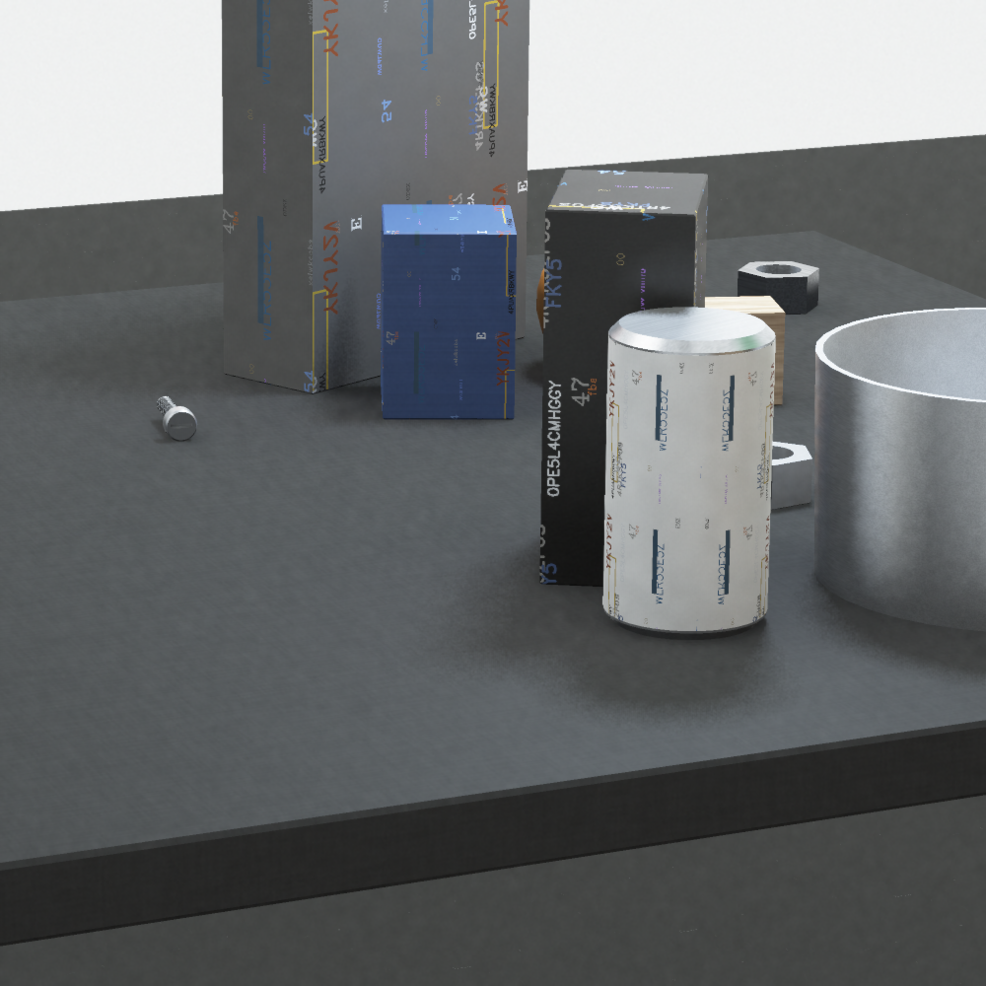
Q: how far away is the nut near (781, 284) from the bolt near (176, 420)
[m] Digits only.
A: 0.41
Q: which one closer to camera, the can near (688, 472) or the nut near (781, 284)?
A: can
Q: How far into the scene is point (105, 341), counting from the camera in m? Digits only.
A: 2.11
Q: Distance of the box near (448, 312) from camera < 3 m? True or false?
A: true
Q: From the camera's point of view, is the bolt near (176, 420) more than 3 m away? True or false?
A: false
